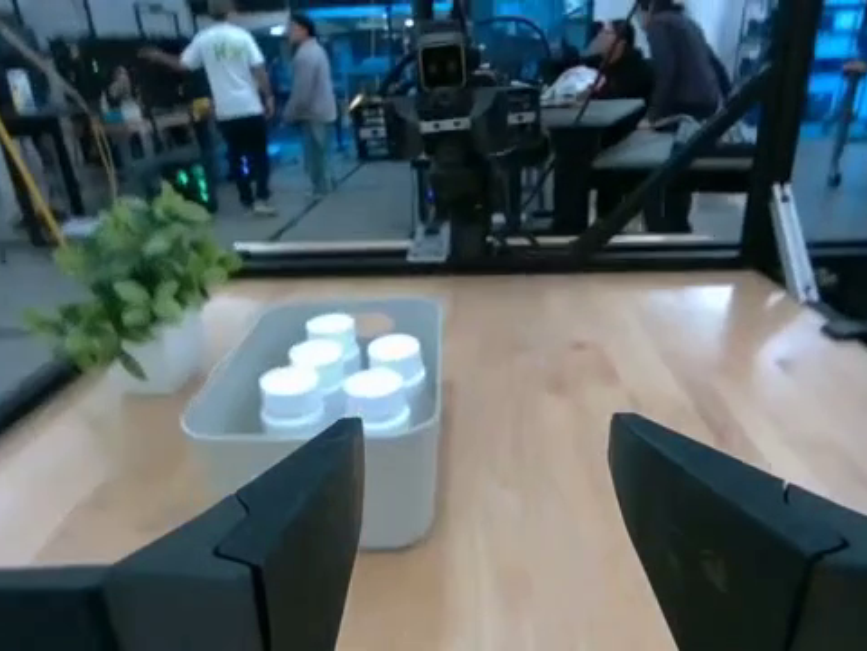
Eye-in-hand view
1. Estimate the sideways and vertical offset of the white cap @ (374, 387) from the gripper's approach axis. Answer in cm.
Left: 4.3 cm, down: 9.6 cm
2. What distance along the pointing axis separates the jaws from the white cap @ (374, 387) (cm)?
22.0 cm
